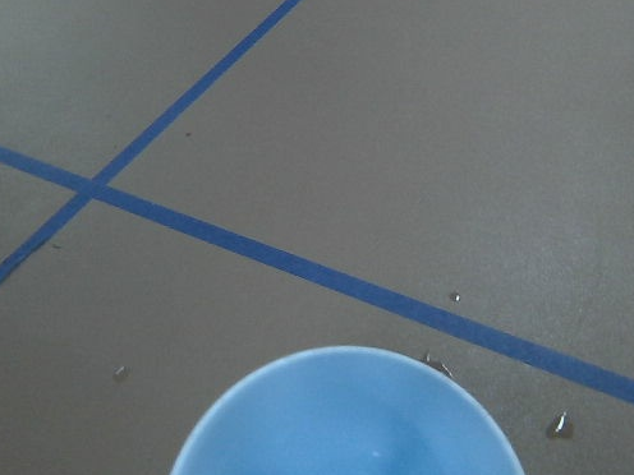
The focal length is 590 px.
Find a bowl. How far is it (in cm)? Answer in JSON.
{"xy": [344, 451], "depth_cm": 17.1}
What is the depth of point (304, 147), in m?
0.314
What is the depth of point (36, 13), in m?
0.426
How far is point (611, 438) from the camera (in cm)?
20.6
